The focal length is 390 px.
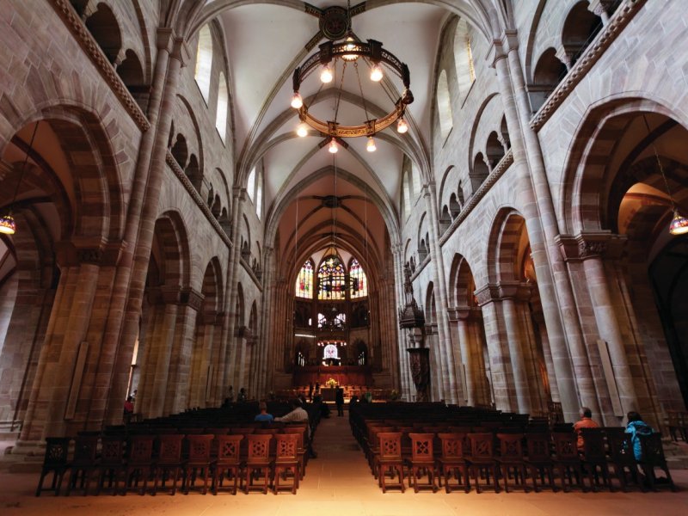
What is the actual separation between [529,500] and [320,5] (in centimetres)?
1680

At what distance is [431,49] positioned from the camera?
17.0 m

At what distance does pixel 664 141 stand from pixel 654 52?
14.2 ft

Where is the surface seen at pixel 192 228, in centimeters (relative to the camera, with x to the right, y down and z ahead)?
(-498, -97, 1252)

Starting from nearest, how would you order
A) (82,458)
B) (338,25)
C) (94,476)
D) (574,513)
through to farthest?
(574,513) → (82,458) → (94,476) → (338,25)

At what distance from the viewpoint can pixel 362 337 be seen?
42.2 meters

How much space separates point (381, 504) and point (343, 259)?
4210 centimetres

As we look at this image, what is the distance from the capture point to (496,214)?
39.3ft

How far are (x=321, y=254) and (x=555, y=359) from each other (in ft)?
128

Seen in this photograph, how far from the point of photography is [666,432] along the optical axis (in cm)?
772

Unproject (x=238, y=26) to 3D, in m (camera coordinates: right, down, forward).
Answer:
(-4.27, -9.35, 15.49)

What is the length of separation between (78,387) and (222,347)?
30.1 ft

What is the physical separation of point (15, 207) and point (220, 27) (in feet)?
32.5

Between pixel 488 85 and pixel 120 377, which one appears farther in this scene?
pixel 488 85

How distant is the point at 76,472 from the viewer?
17.9 ft

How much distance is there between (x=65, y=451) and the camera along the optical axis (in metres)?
5.36

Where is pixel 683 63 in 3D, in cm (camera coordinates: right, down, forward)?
(488, -281, 575)

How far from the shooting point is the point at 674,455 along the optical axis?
7.27 metres

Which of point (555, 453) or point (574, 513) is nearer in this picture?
point (574, 513)

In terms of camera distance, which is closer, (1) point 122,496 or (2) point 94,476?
(1) point 122,496

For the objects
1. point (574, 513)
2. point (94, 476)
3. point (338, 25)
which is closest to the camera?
point (574, 513)

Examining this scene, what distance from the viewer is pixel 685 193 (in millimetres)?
10715

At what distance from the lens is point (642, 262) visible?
12985 millimetres
